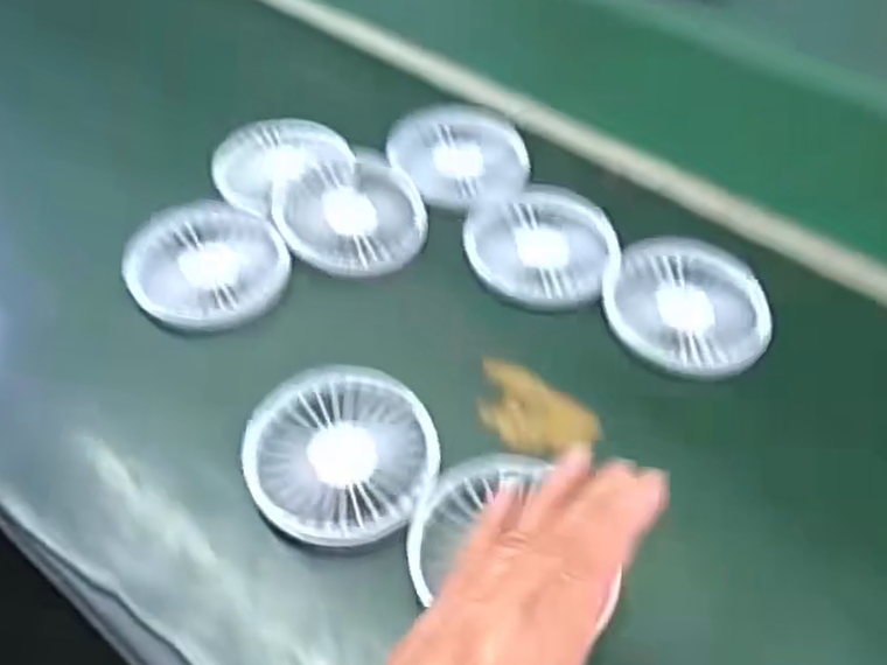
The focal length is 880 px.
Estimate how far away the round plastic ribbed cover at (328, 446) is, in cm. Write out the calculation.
Edges: (240, 456), (440, 456)
True size: about 9.6 cm
Apparent size = 440 - 240 = 200 px
Depth = focal length * true size / apparent size = 880 * 9.6 / 200 = 42.2 cm
